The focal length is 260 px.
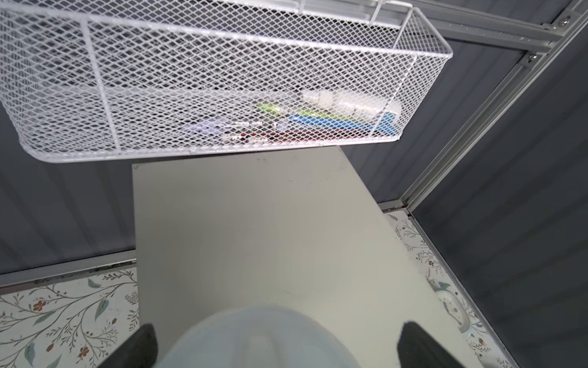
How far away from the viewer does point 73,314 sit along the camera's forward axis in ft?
1.360

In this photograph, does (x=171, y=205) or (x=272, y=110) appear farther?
(x=272, y=110)

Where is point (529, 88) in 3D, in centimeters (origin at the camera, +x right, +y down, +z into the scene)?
(47.6, -18.0, 56.9)

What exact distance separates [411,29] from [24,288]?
2.313ft

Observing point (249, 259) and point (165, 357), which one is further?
point (249, 259)

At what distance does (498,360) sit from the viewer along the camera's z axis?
1.918 feet

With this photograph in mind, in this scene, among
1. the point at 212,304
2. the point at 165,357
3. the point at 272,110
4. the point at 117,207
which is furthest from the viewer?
the point at 117,207

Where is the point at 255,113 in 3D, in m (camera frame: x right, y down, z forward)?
(-0.043, -0.072, 0.286)

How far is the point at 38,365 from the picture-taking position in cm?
36.5

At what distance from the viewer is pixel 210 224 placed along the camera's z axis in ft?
0.643

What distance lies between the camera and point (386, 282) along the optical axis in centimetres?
21.0

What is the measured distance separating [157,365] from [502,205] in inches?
29.73

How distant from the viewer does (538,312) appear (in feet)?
1.952

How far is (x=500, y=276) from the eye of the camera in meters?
0.654

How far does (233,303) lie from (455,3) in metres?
0.473

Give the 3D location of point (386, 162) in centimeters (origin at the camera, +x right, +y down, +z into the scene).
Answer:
(22.3, -4.8, 66.0)

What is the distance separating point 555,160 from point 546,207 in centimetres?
8.9

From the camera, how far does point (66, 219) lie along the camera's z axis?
40.9 cm

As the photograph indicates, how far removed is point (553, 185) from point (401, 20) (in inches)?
18.38

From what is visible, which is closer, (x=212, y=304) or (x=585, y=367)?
(x=212, y=304)

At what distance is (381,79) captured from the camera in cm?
26.4

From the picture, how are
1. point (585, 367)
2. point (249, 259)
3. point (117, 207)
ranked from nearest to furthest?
point (249, 259) → point (117, 207) → point (585, 367)

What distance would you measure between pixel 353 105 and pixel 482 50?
33.7 cm
